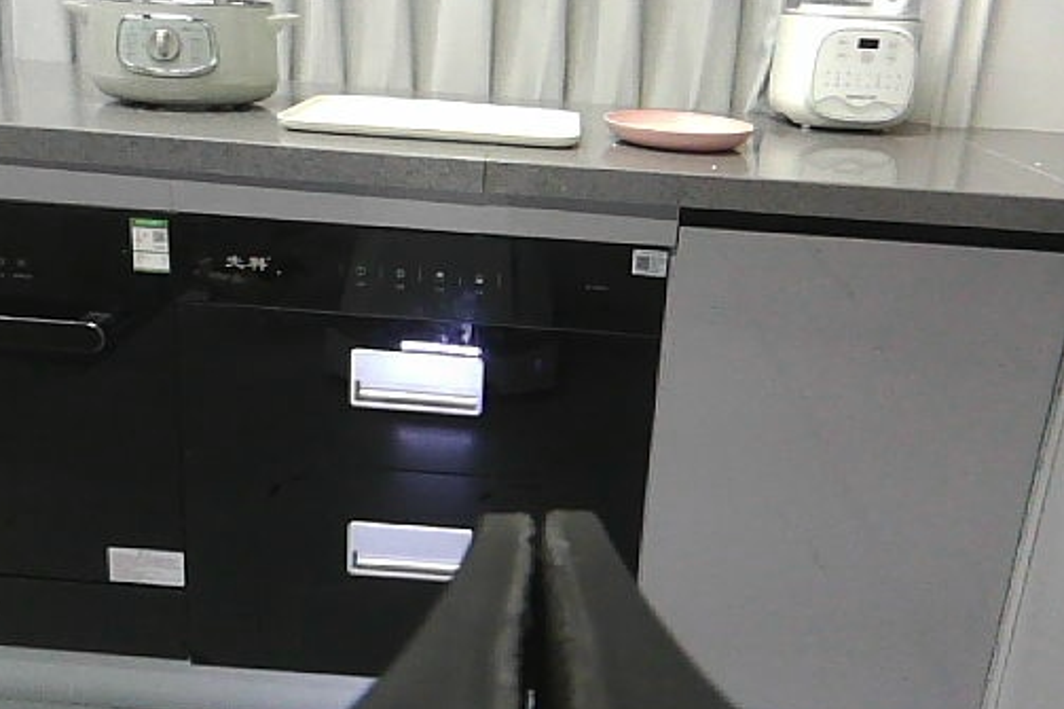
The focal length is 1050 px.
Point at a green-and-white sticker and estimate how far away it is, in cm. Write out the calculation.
Position in the image: (149, 233)
Edges: (149, 219), (149, 271)
Span in pixels = 271 - 219 = 52 px
Physical span ≈ 6.3 cm
Distance from the camera = focal length × physical span / span in pixels = 1050 × 6.3 / 52 = 127.2 cm
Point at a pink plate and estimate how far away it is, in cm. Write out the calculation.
Position in the image: (633, 119)
Edges: (609, 125), (748, 135)
Span in pixels = √((748 - 609)² + (135 - 125)²) = 139 px
Physical span ≈ 17.5 cm
Distance from the camera = focal length × physical span / span in pixels = 1050 × 17.5 / 139 = 132.2 cm
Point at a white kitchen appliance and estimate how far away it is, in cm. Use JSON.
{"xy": [845, 64], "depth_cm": 154.2}
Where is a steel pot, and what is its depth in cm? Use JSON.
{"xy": [157, 49], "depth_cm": 131.3}
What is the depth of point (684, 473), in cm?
130.3
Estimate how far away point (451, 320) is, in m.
1.258
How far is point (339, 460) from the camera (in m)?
1.325
